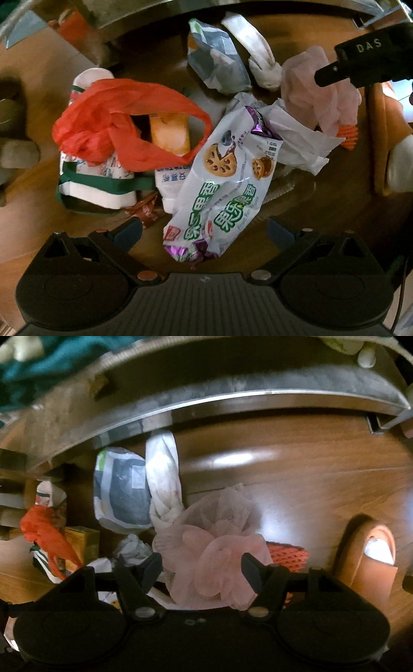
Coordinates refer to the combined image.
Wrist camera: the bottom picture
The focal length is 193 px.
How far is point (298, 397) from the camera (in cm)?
14.1
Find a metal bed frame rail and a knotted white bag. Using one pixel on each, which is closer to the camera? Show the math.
Metal bed frame rail: at (232, 400), depth ~ 15.1 cm
Knotted white bag: at (165, 483), depth ~ 23.9 cm
Depths: 15.1 < 23.9
Closer: metal bed frame rail
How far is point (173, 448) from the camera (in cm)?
24.7
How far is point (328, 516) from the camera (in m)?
0.232
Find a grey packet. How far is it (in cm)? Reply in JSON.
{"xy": [121, 494], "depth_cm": 24.3}
